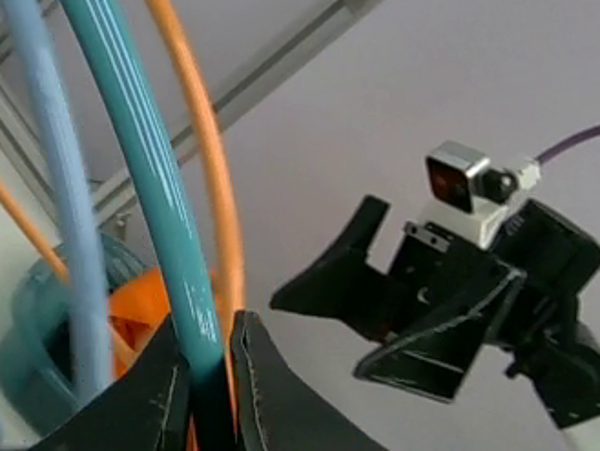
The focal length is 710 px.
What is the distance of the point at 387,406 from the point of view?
97.7cm

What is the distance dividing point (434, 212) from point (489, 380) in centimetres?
45.8

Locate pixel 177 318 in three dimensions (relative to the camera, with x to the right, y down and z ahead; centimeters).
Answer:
(-2.0, 1.5, 11.3)

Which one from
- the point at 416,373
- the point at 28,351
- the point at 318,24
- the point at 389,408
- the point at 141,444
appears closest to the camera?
the point at 141,444

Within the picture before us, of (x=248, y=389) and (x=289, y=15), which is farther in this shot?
(x=289, y=15)

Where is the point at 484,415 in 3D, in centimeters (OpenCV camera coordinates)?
(23.4, 24.4, 94.6)

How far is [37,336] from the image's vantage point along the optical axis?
23.42 inches

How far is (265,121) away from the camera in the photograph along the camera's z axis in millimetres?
935

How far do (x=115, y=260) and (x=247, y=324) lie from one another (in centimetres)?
67.5

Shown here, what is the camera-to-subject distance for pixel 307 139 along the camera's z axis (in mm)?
927

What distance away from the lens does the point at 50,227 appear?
0.858 metres

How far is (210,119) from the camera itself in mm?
260

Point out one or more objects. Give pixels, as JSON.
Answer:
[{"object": "teal hanger", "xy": [101, 17]}]

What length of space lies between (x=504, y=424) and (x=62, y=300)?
58.9 centimetres

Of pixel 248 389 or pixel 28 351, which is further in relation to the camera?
pixel 28 351

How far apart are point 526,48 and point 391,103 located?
0.528ft

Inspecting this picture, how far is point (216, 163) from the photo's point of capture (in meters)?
0.260

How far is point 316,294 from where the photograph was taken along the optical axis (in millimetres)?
543
